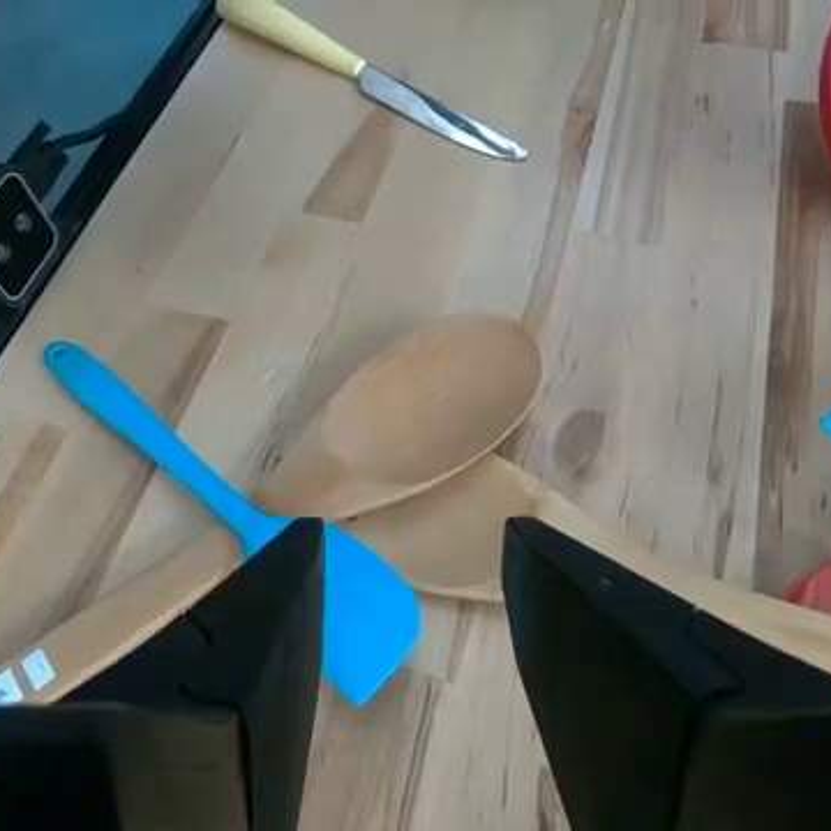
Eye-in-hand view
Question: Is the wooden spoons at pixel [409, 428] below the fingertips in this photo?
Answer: no

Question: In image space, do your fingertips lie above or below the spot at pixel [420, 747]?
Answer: above

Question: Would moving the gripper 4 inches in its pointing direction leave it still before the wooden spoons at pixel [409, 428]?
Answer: yes

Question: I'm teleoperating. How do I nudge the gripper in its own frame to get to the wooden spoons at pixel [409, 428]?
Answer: right: 0.4 inches / down: 1.9 inches / forward: 6.5 inches

